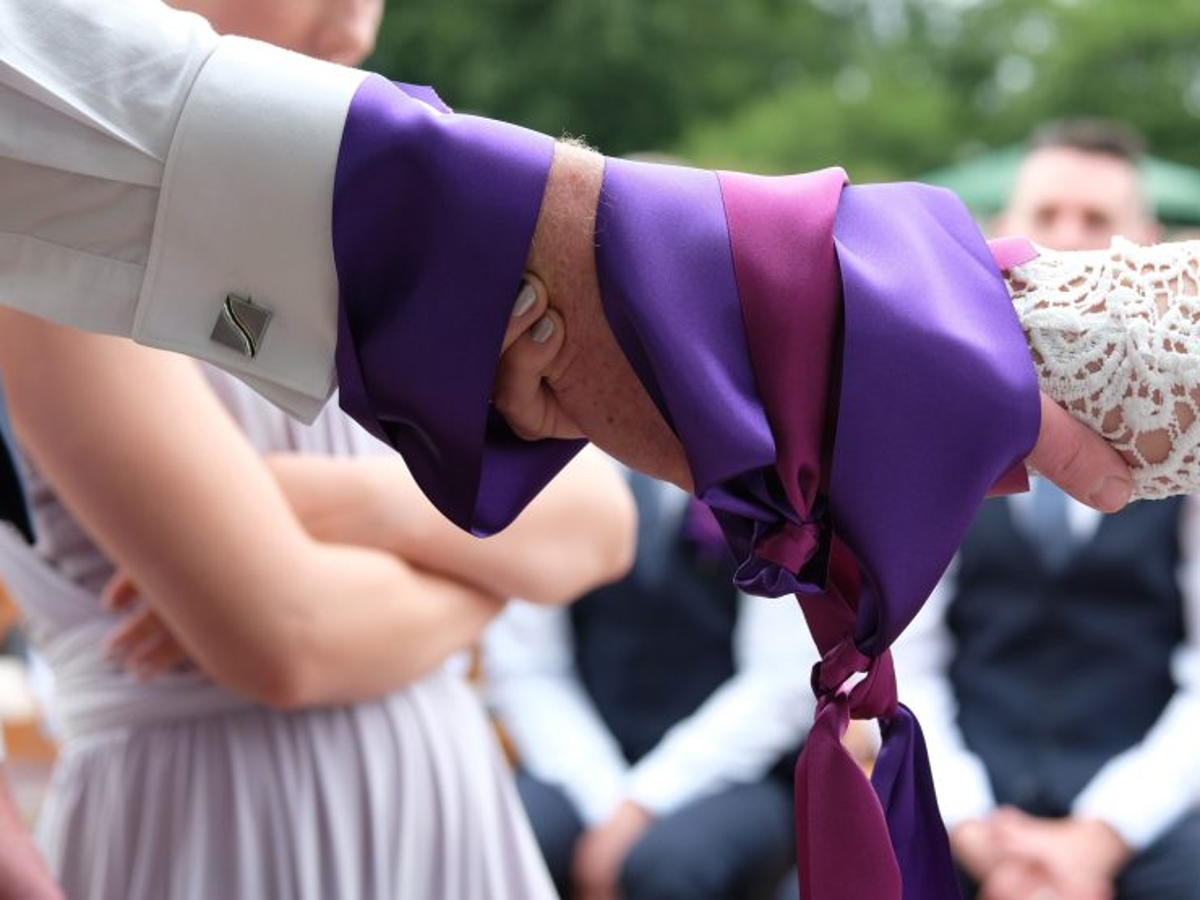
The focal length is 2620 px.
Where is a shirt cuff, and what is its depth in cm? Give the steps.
Pixel: (252, 221)
Edge pixels: (245, 381), (263, 46)
Apparent size = √((263 - 245)² + (381 - 46)²) = 335 px
Physical size ≈ 10.0 cm
Distance = focal length × physical size / apparent size = 2620 × 10.0 / 335 = 78.2 cm
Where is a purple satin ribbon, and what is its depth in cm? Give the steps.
Pixel: (437, 292)
Edge pixels: (414, 86), (467, 529)
Apparent size = √((467 - 414)² + (529 - 86)²) = 446 px
Physical size ≈ 13.2 cm
Distance = focal length × physical size / apparent size = 2620 × 13.2 / 446 = 77.5 cm
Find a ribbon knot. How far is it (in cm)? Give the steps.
Pixel: (784, 553)
Edge pixels: (741, 591), (824, 516)
Apparent size = √((824 - 741)² + (591 - 516)²) = 112 px
Physical size ≈ 3.3 cm
Distance = focal length × physical size / apparent size = 2620 × 3.3 / 112 = 77.2 cm
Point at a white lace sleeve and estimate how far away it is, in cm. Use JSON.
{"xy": [1189, 354], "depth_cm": 82.1}
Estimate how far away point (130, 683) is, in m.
1.06
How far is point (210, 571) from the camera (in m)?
0.97
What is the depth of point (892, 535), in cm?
77.8
